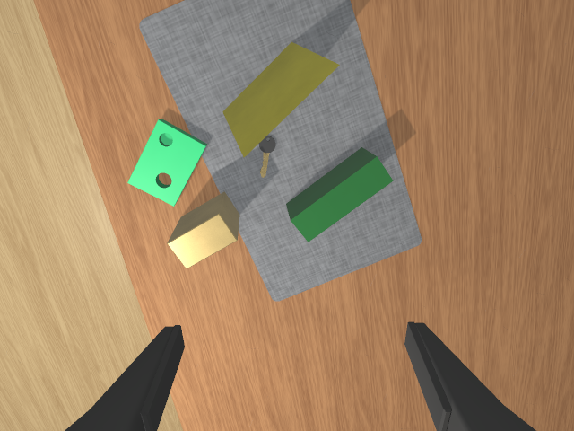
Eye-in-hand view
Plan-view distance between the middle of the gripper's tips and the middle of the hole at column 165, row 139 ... 0.114 m
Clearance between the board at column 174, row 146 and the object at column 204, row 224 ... 0.019 m
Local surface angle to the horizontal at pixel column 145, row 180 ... 0 degrees
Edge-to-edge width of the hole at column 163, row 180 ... 0.019 m
